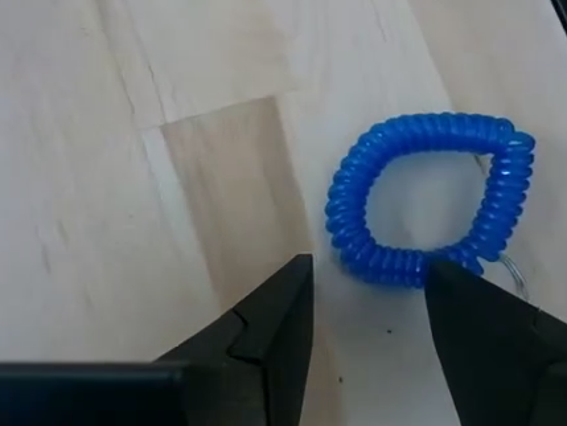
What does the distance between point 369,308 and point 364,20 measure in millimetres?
84

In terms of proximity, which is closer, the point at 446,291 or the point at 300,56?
the point at 446,291

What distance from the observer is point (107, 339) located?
4.17 inches

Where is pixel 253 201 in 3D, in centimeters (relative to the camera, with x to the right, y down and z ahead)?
(-0.8, -0.3, 11.4)

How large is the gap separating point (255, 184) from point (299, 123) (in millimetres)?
21

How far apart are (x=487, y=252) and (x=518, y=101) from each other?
5.3 centimetres

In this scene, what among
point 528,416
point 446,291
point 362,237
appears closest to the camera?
point 528,416

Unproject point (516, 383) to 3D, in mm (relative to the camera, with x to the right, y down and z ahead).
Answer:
(35, 26, 61)

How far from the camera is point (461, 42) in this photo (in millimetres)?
128

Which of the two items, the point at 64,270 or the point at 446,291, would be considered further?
the point at 64,270

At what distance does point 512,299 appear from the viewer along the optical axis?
2.96 inches

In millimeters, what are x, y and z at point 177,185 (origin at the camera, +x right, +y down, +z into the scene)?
(-27, -7, 113)

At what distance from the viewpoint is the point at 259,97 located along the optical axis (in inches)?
4.67

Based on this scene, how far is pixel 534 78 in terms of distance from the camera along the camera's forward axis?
0.422 feet

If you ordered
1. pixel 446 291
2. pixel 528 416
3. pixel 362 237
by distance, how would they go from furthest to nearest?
pixel 362 237 → pixel 446 291 → pixel 528 416

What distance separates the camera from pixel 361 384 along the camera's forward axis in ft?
0.36

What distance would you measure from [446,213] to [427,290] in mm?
28

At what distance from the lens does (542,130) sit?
126 millimetres

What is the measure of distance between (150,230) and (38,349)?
0.118 ft

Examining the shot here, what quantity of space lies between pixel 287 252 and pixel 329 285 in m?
0.01

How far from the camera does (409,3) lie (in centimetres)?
12.8

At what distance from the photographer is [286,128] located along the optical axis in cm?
11.8
